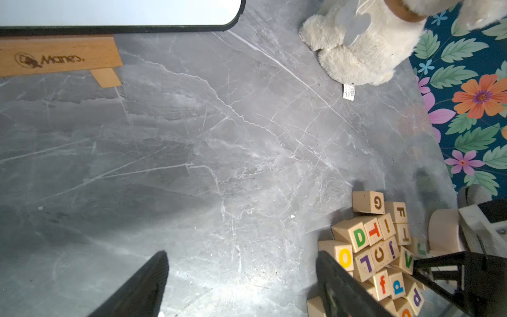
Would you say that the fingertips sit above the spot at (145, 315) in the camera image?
yes
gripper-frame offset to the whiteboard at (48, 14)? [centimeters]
13.9 centimetres to the left / 11.8 centimetres up / 9.3 centimetres forward
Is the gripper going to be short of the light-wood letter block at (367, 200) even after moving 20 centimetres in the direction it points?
no
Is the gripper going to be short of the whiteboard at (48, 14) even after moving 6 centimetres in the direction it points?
yes
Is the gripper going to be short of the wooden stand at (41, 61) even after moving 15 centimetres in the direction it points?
no
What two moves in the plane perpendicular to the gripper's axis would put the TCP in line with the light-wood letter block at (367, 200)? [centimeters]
18.0 centimetres to the right / 8.1 centimetres down
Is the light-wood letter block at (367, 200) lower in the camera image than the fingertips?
no
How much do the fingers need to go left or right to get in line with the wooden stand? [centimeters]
14.5 centimetres to the left
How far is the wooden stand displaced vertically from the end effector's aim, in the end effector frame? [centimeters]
9.0 centimetres up
